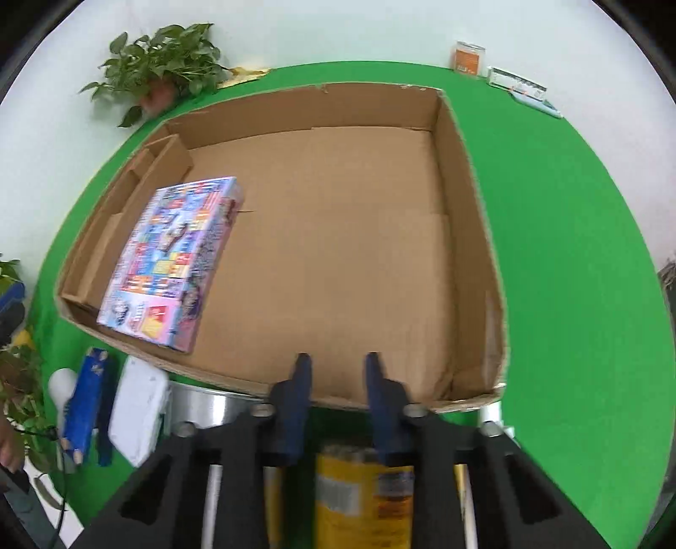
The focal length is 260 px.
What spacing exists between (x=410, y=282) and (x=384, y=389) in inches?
4.59

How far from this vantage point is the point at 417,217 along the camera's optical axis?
0.218 meters

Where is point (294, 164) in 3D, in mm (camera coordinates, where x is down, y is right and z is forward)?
(-143, -51, 261)

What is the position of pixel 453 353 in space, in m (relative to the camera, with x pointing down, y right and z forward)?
(0.042, 0.081, 0.170)

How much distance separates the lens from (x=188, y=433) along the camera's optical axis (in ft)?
0.211

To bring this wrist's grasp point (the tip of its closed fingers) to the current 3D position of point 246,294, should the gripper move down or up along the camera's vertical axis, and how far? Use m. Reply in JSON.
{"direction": "up", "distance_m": 0.036}

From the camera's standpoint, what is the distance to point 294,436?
0.072m

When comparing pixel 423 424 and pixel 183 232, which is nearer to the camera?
pixel 423 424

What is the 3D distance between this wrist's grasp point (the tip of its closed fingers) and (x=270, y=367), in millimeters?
71

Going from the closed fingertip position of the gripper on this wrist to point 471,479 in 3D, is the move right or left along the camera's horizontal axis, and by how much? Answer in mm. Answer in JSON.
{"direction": "right", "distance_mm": 41}

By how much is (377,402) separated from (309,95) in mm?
323

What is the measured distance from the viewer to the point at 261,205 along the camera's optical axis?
23.9cm

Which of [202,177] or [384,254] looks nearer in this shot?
[384,254]

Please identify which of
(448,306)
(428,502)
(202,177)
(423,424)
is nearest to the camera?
(428,502)

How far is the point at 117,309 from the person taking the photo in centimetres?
17.2

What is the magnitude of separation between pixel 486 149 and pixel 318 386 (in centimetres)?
32.8

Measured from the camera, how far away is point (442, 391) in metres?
0.160

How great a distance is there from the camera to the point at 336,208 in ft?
0.750

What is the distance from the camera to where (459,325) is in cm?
17.1

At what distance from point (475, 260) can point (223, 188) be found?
0.726 feet

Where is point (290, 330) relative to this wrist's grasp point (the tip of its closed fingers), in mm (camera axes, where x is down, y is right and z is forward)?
(-9, -38, 57)

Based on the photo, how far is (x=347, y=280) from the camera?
0.653 ft

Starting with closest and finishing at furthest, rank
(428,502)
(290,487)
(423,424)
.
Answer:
(428,502), (423,424), (290,487)

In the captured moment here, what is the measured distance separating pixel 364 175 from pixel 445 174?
0.082 m

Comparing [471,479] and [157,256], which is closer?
[471,479]

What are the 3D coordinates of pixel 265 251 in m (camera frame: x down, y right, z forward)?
(-0.036, -0.065, 0.217)

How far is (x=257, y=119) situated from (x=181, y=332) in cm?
27.8
